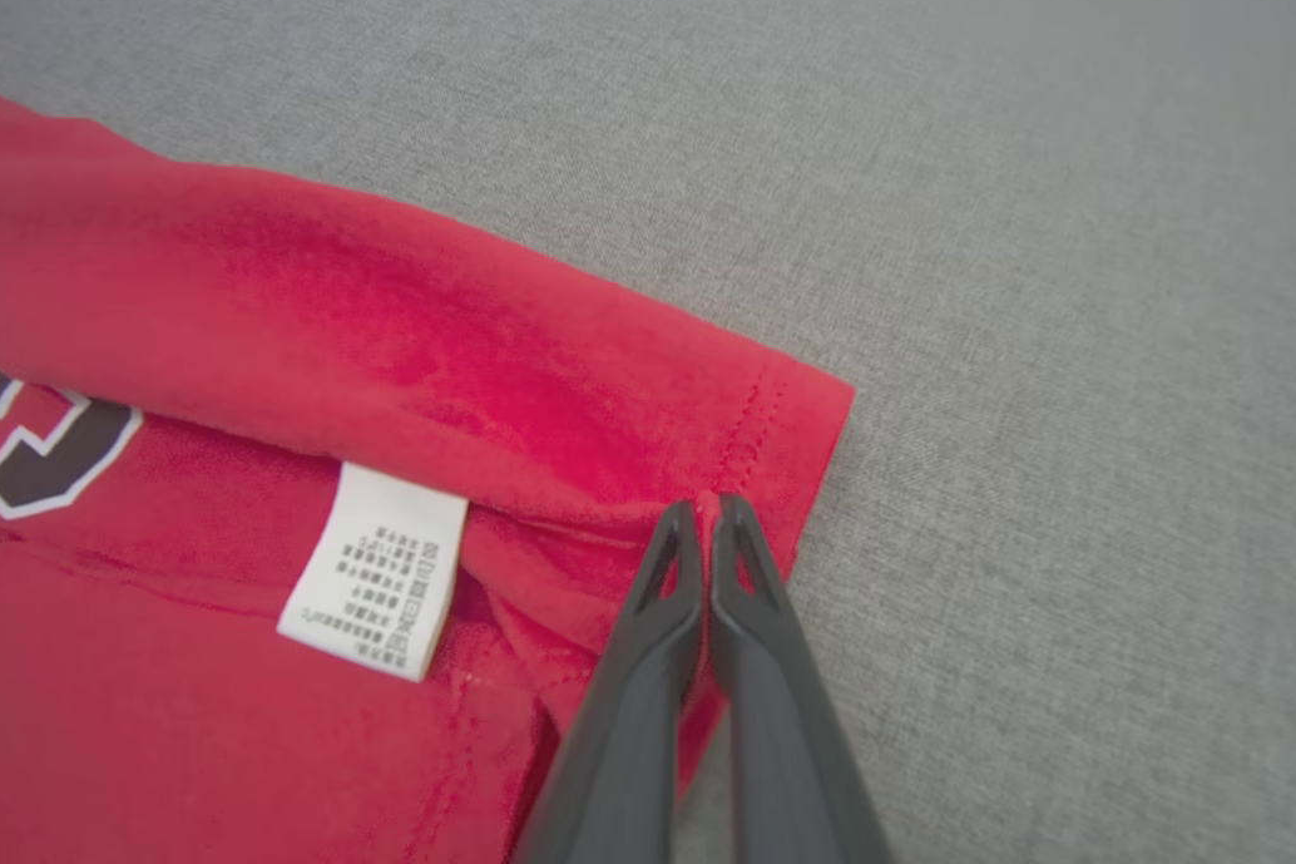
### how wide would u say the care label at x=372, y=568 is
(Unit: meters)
0.026 m wide.

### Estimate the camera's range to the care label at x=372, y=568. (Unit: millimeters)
Depth: 105 mm.

